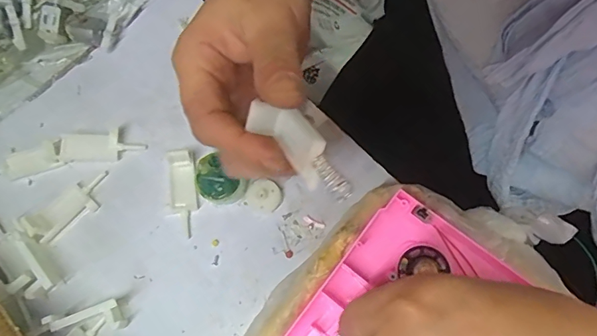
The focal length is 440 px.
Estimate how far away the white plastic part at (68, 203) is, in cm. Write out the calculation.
Edge pixels: (18, 227), (108, 173)
Actual span ≈ 7.1 cm
Span in pixels = √((108 − 18)² + (227 − 173)²) = 105 px
Distance = focal length × actual span / span in pixels = 440 × 7.1 / 105 = 29.8 cm
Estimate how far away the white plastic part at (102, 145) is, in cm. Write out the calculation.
Edge pixels: (58, 157), (146, 146)
Actual span ≈ 6.3 cm
Span in pixels = √((146 − 58)² + (157 − 146)²) = 89 px
Distance = focal length × actual span / span in pixels = 440 × 6.3 / 89 = 31.1 cm
